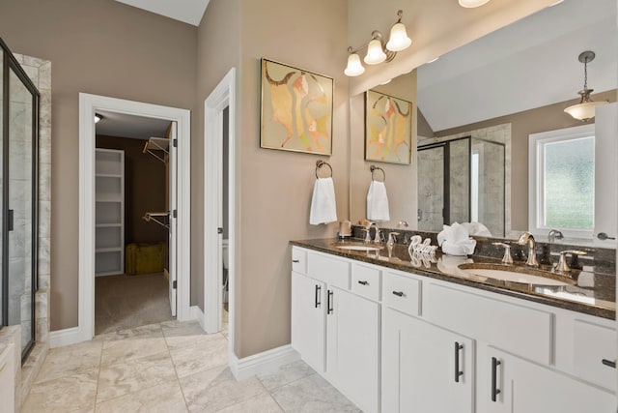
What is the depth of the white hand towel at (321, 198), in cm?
217.0
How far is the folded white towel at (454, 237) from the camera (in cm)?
161.1
